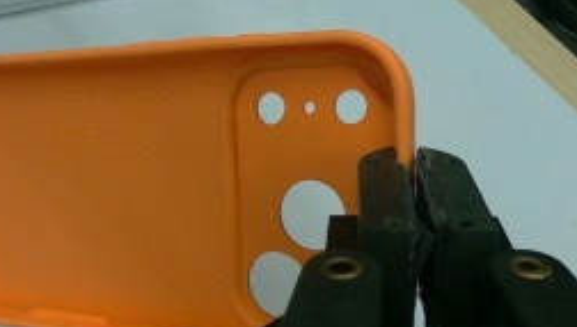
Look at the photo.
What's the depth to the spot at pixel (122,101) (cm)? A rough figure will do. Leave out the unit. 12
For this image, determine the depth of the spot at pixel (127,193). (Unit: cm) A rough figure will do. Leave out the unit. 13
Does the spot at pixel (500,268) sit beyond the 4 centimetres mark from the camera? Yes.
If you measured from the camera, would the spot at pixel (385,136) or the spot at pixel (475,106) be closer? spot at pixel (385,136)
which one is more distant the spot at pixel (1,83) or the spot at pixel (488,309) spot at pixel (1,83)
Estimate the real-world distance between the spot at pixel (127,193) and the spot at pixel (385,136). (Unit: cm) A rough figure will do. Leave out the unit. 7
